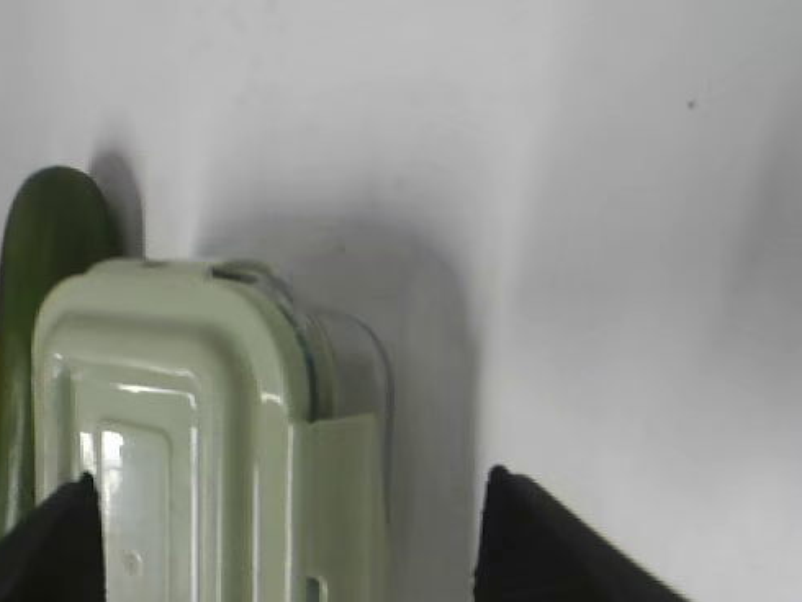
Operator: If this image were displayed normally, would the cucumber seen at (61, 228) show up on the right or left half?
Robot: Left.
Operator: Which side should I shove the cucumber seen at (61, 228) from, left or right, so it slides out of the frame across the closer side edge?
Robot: Right.
